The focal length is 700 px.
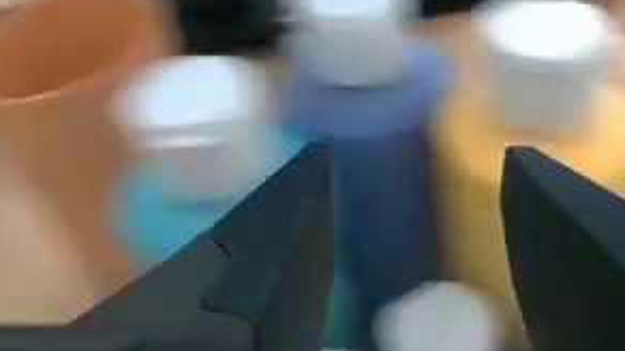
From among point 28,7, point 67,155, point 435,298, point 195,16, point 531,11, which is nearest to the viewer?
point 531,11

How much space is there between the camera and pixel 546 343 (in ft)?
0.290

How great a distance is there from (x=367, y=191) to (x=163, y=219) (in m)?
0.054

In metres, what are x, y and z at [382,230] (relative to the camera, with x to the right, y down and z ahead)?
(0.020, 0.015, 0.193)

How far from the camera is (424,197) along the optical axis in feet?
0.625

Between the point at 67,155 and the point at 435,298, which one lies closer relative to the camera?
the point at 435,298

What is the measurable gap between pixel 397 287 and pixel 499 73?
78 millimetres

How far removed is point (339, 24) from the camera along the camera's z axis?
0.166 metres

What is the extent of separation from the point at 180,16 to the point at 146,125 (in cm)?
33.7

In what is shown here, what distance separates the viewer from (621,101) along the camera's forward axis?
0.165 meters

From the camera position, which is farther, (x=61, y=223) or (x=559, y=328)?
(x=61, y=223)

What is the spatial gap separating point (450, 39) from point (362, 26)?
28.9 centimetres

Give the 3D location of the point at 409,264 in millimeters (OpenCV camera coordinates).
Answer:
(28, 25, 202)

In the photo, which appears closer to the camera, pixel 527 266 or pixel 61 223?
pixel 527 266

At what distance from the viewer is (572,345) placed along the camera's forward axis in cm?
8.0

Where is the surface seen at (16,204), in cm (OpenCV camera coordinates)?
(-16.0, 1.5, 39.2)

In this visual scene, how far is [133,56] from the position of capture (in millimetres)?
238

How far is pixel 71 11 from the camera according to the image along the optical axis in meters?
0.281

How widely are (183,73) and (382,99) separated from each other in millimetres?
51

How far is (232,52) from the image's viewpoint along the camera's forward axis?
0.463m

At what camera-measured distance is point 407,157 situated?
0.592 feet

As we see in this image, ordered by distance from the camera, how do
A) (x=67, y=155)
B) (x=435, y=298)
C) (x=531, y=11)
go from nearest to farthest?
(x=531, y=11)
(x=435, y=298)
(x=67, y=155)
